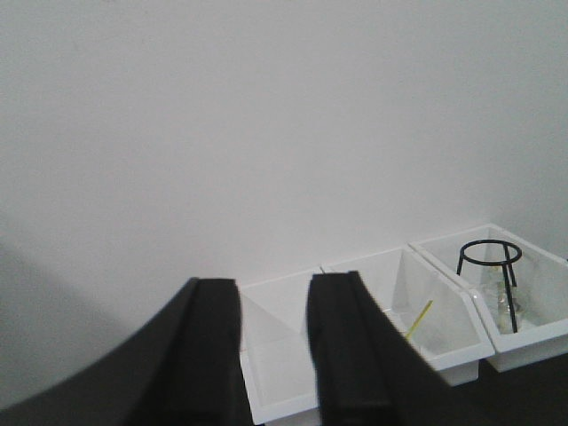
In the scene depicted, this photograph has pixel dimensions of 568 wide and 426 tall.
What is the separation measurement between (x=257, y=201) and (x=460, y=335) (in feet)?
1.147

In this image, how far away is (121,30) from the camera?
0.615 metres

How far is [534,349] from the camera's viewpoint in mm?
590

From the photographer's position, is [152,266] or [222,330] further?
[152,266]

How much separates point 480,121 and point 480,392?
16.64 inches

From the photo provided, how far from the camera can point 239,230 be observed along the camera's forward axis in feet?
2.346

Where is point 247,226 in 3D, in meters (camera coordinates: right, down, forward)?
(-0.044, 0.052, 0.716)

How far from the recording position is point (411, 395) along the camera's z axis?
7.1 cm

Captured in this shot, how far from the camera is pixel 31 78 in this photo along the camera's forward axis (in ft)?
2.008

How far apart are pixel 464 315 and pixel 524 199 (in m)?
0.323

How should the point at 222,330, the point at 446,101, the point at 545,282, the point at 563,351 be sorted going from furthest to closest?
the point at 446,101
the point at 545,282
the point at 563,351
the point at 222,330

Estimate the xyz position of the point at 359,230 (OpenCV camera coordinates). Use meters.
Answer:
(0.148, 0.061, 0.750)

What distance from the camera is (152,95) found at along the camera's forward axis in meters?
0.644

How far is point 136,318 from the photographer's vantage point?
2.377 feet

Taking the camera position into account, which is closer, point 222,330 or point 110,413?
point 110,413

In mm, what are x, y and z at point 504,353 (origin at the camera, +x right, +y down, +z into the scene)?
(304, 209, 581)

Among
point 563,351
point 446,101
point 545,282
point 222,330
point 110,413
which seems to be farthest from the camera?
point 446,101

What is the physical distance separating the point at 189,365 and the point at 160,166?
61.5 centimetres

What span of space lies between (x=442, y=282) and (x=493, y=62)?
37.1 cm

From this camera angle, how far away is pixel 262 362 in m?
0.700

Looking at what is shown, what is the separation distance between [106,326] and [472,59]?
734 millimetres

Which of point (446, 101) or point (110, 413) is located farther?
point (446, 101)

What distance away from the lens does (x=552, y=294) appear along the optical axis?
648 mm
